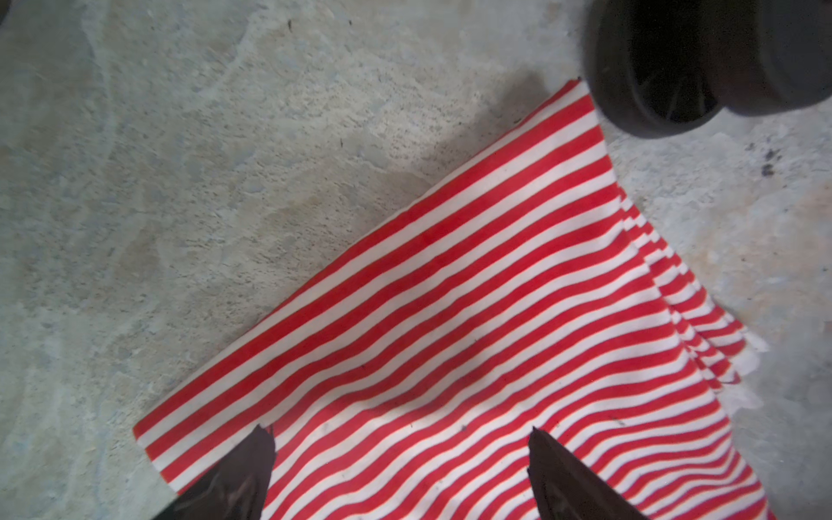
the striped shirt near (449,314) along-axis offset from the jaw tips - 3.9 centimeters
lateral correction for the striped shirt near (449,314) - right
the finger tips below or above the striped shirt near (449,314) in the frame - below
